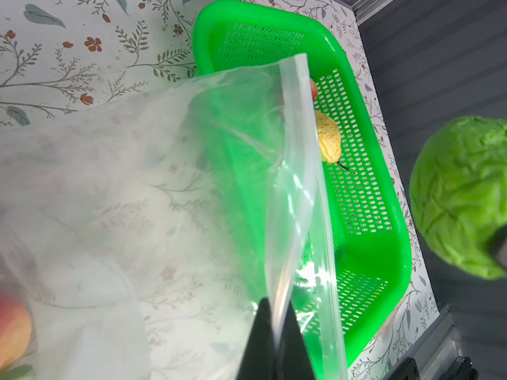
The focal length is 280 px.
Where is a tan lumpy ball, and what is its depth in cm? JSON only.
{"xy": [328, 138], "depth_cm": 41.0}
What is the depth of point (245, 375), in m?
0.064
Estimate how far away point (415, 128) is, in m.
0.695
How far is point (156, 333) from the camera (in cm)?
26.3
